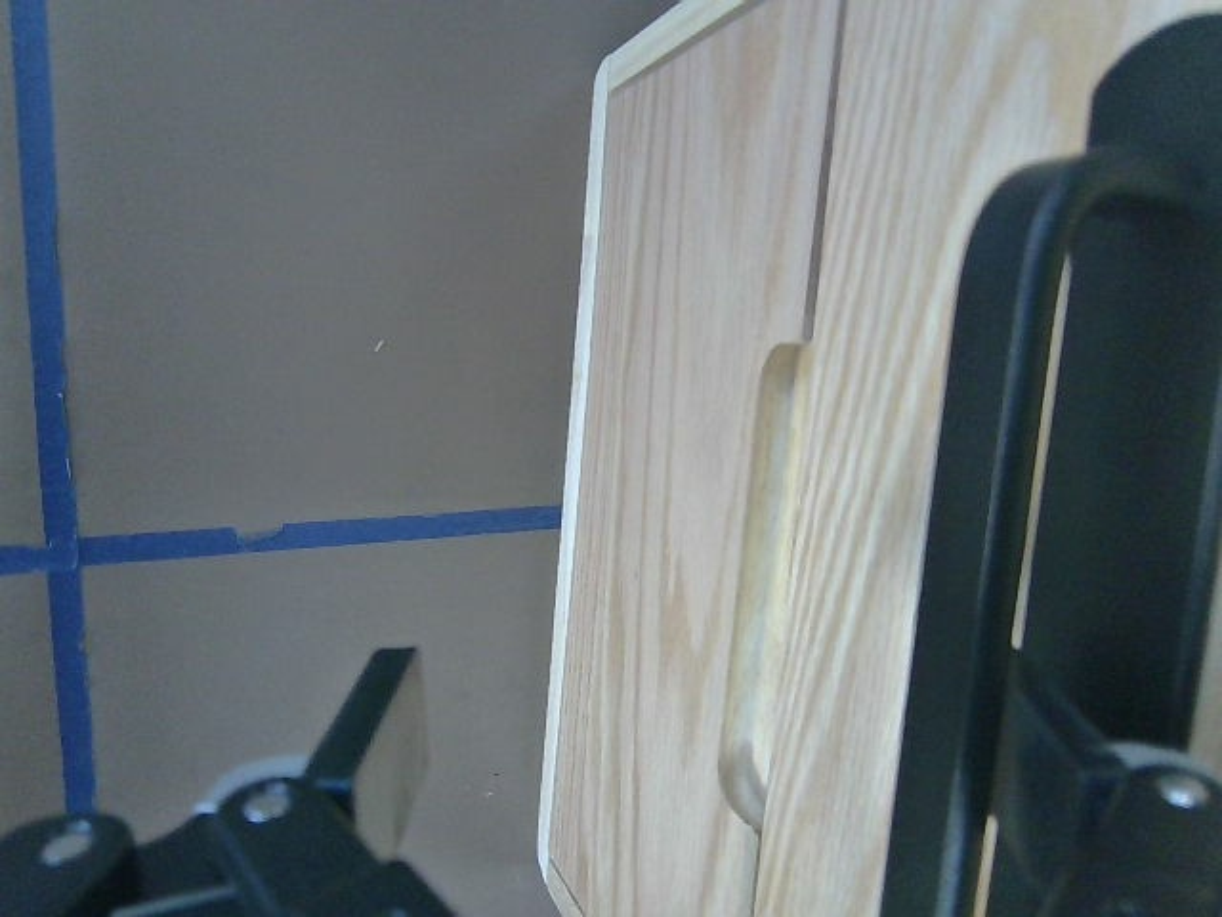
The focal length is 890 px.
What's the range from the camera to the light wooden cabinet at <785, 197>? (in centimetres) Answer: roughly 22.4 cm
